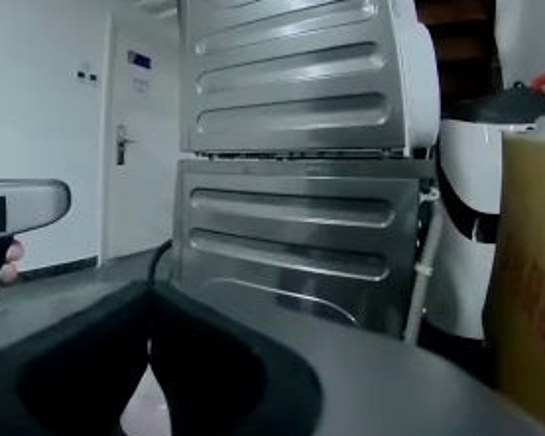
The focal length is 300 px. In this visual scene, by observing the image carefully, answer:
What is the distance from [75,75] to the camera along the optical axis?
1.53 metres

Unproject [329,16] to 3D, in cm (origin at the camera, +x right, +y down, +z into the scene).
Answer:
(12.9, -35.4, 49.0)

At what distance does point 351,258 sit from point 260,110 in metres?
0.32

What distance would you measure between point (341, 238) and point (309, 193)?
0.313 feet

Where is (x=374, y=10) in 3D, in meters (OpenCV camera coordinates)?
(0.206, -0.342, 0.465)

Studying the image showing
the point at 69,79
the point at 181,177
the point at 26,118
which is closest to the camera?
the point at 181,177

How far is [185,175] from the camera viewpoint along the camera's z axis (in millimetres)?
655

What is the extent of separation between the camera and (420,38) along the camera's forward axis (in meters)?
0.50

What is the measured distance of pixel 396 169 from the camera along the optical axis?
1.668 feet

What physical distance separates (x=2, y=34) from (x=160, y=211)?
1876mm

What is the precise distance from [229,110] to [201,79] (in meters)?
0.10

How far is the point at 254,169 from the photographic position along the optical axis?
0.59 metres

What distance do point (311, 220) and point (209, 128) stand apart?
0.28 meters

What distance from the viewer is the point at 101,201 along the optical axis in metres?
1.92

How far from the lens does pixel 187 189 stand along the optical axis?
25.85 inches

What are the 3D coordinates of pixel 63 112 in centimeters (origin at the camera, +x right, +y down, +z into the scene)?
(-132.0, -64.5, 151.1)

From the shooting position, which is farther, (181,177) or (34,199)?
(181,177)

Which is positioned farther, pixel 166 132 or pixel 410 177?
pixel 166 132

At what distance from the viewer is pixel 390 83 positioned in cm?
48.5

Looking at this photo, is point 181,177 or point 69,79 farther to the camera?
point 69,79

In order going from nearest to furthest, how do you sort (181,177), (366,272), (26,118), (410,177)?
(410,177)
(366,272)
(181,177)
(26,118)

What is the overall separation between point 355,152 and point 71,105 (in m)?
1.86

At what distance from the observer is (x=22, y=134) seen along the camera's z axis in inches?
50.43
